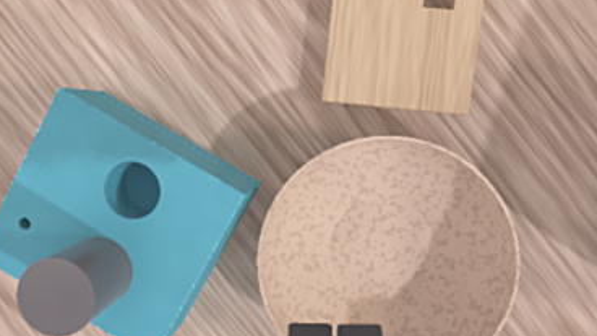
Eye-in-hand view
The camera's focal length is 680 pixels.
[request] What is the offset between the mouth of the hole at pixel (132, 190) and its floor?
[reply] 2 centimeters
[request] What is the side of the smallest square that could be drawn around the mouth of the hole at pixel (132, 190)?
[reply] 2 centimeters
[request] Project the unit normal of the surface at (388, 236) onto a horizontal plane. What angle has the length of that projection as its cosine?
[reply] 90°
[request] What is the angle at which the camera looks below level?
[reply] 84°
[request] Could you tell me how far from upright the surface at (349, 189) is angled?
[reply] 62°
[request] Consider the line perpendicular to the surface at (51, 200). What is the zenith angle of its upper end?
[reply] 0°
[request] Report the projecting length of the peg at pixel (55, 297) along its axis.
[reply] 4 centimeters
